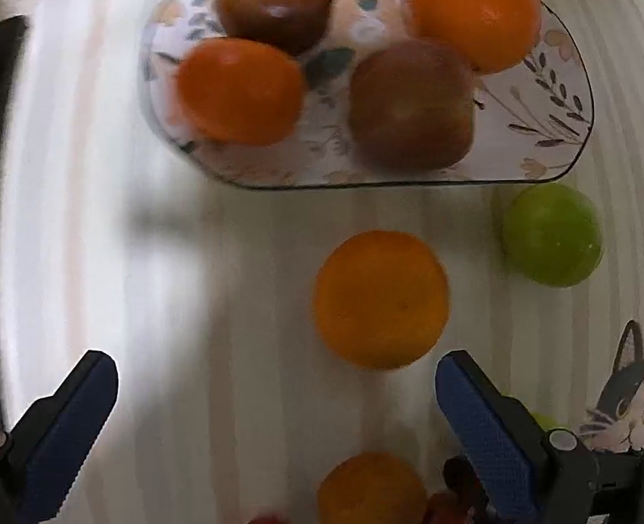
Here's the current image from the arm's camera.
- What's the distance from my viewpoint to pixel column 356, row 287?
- About 6.7 inches.
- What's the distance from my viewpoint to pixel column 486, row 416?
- About 3.5 inches.
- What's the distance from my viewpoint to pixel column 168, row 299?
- About 8.3 inches.
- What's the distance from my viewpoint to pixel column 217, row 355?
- About 8.3 inches.
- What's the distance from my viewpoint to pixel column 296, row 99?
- About 7.0 inches.
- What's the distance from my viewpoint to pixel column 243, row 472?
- About 8.2 inches.
